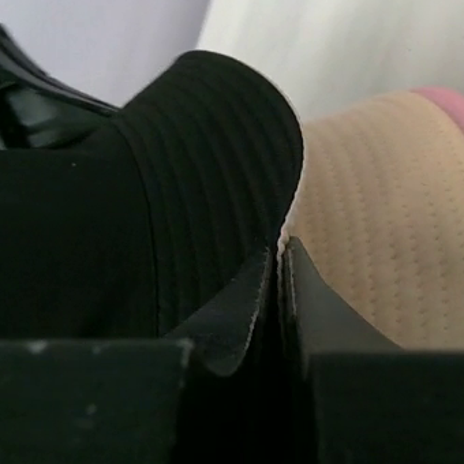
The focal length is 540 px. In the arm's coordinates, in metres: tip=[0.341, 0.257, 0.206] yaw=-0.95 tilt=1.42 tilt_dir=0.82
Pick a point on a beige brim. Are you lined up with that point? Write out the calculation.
Beige brim: at (404, 235)
Spot straight below the gripper: (432, 272)
Offset right in the image ~ -0.006 m
Offset up in the image ~ 0.014 m
Image right, in the arm's axes = (cos(yaw), sin(yaw)) = (cos(-0.95), sin(-0.95)) = (0.582, -0.813)
Image up, in the arm's axes = (-sin(yaw), cos(yaw)) = (0.813, 0.582)
Move = offset right * image right + offset up * image up = -0.006 * (0.582, -0.813) + 0.014 * (0.813, 0.582) = (0.008, 0.013) m
New position = tip + move = (0.341, 0.257) + (0.008, 0.013) = (0.349, 0.270) m
Distance to move = sqrt(0.008**2 + 0.013**2) = 0.015 m
Lined up (within 0.02 m)? 0.015 < 0.02, so yes
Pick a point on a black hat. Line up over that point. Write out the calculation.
Black hat: at (116, 220)
Spot straight below the gripper: (432, 272)
Offset right in the image ~ -0.053 m
Offset up in the image ~ 0.015 m
Image right, in the arm's axes = (cos(yaw), sin(yaw)) = (cos(-0.95), sin(-0.95)) = (0.582, -0.813)
Image up, in the arm's axes = (-sin(yaw), cos(yaw)) = (0.813, 0.582)
Move = offset right * image right + offset up * image up = -0.053 * (0.582, -0.813) + 0.015 * (0.813, 0.582) = (-0.019, 0.052) m
New position = tip + move = (0.341, 0.257) + (-0.019, 0.052) = (0.322, 0.309) m
Distance to move = sqrt((-0.019)**2 + 0.052**2) = 0.055 m
Lined up already (within 0.02 m)? 0.055 >= 0.02, so no
